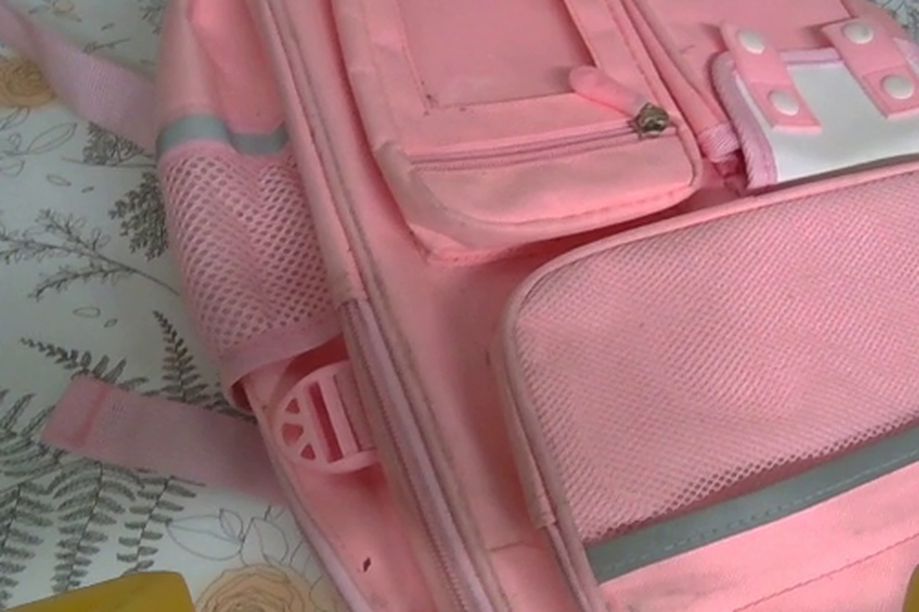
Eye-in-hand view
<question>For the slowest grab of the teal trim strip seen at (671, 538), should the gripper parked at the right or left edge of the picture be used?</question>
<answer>Left</answer>
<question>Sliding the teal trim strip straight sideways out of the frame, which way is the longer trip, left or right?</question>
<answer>Left</answer>
